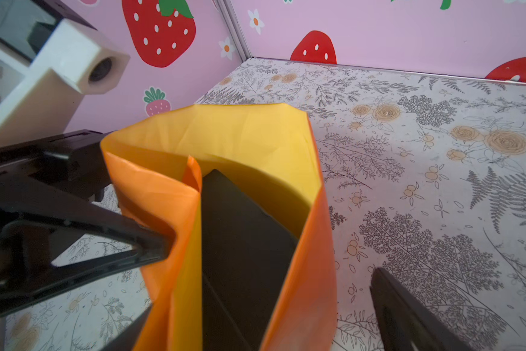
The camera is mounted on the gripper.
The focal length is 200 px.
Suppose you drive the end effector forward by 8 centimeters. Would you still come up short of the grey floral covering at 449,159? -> yes
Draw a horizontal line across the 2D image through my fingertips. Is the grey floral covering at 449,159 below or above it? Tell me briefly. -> In the 2D image, the grey floral covering at 449,159 is above the fingertips.
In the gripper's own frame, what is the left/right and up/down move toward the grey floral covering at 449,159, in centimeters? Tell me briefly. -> The gripper should go 20.8 centimeters right and 2.1 centimeters down.
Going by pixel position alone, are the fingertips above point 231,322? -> Yes.
